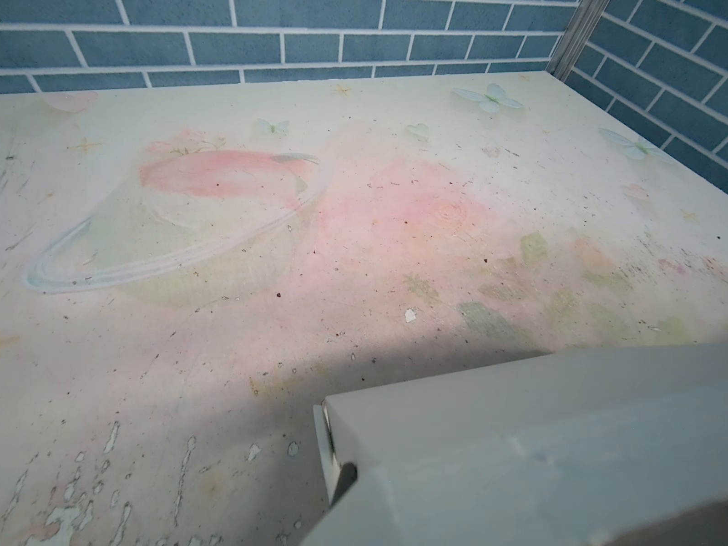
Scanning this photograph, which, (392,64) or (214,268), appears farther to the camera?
(392,64)

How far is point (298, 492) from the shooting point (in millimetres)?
169

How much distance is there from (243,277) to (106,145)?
23.2 centimetres

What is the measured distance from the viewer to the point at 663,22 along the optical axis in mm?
560

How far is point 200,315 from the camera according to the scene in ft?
0.75

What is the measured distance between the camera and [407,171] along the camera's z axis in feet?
1.25

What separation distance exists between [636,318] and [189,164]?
1.537 feet

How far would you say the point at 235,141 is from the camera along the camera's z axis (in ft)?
1.21

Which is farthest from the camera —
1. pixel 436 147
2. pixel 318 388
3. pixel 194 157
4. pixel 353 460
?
pixel 436 147

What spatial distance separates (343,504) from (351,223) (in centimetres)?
26.1

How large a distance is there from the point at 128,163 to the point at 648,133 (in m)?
0.82

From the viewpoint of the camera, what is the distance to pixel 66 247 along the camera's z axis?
24.8 centimetres

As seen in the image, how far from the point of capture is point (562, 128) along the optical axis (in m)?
0.52

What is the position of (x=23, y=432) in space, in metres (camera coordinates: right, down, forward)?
(-0.200, 0.086, 0.167)

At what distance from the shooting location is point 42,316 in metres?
0.21

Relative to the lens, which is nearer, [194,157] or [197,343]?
[197,343]

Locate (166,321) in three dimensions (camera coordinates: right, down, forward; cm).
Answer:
(-14.6, 3.4, 22.1)
